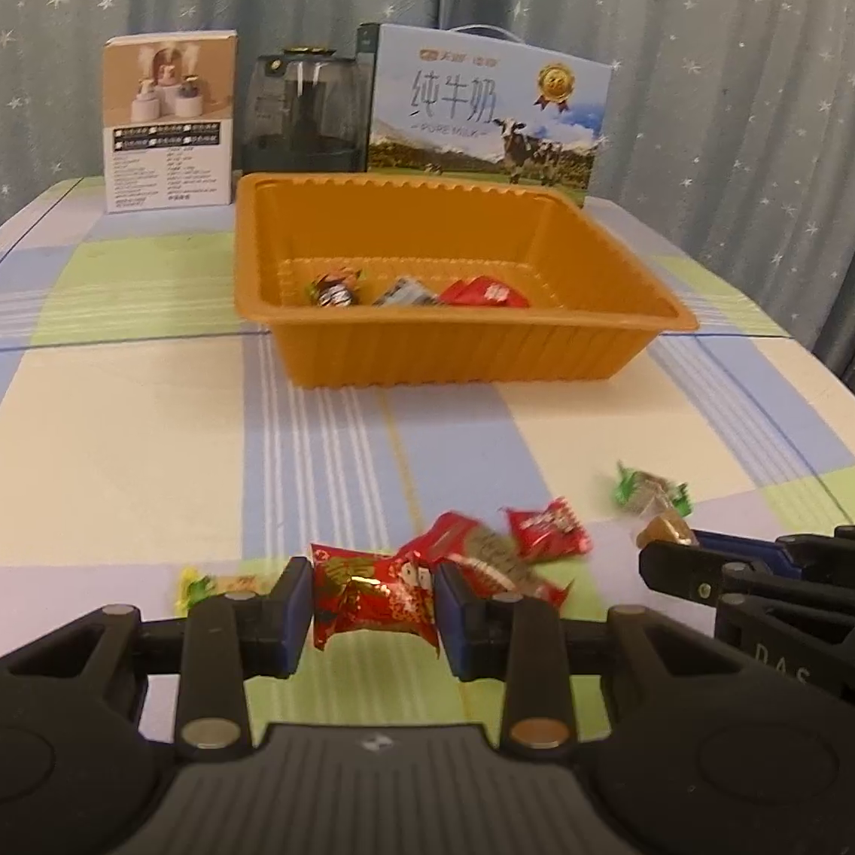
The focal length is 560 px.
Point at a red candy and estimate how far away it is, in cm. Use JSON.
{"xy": [552, 532], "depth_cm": 22.4}
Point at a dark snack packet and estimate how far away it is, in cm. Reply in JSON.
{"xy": [489, 563], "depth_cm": 19.0}
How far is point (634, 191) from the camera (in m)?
0.816
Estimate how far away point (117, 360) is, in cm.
31.1
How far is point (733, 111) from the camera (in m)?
0.755
